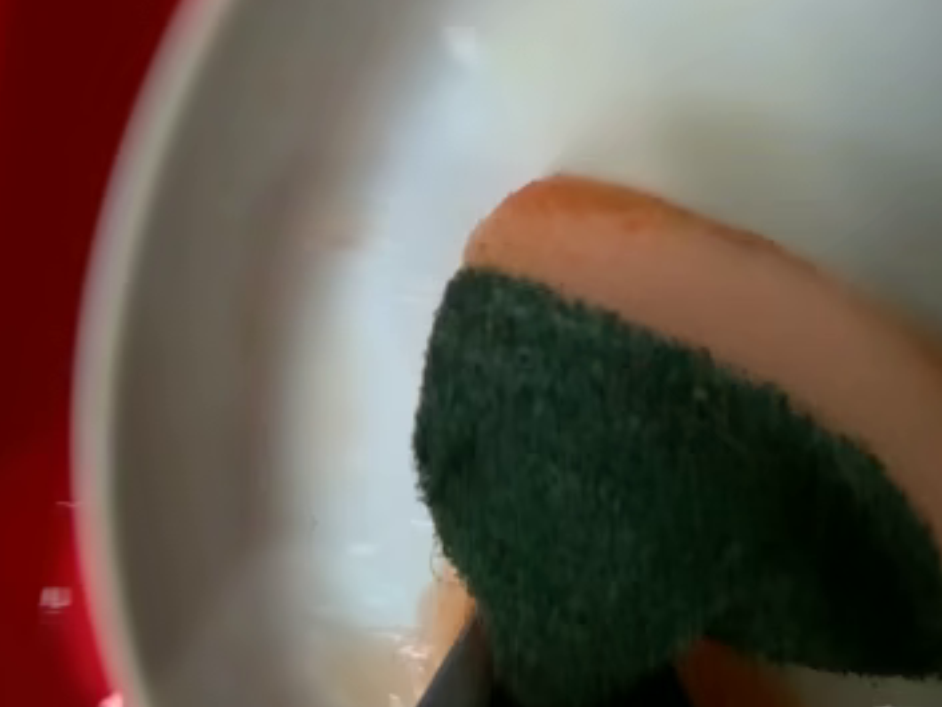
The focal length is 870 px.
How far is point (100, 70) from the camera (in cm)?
8.1
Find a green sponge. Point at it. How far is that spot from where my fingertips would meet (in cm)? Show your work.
Where the fingertips would meet: pixel (552, 644), depth ≈ 9.5 cm
Green sponge: pixel (663, 518), depth ≈ 7.4 cm
Forward = object depth − fingertip depth = 7.4 − 9.5 = -2.1 cm
Right of the fingertips ≈ 1.0 cm
Down from the fingertips ≈ -1.8 cm
Distance = √(forward² + right² + down²) = √((-2.1)² + 1.0² + (-1.8)²) = 2.9 cm
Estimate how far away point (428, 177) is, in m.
0.089
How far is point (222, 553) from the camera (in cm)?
9.9
